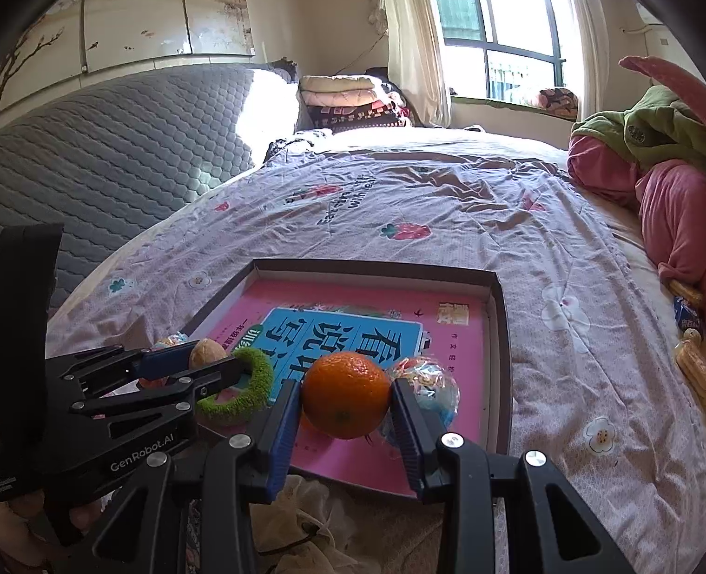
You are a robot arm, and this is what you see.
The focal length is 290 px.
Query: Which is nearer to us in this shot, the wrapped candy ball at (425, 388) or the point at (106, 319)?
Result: wrapped candy ball at (425, 388)
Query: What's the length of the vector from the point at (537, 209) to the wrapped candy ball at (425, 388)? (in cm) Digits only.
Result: 47.5
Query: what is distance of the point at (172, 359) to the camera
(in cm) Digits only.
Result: 16.2
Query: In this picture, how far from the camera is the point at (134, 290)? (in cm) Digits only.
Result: 40.3
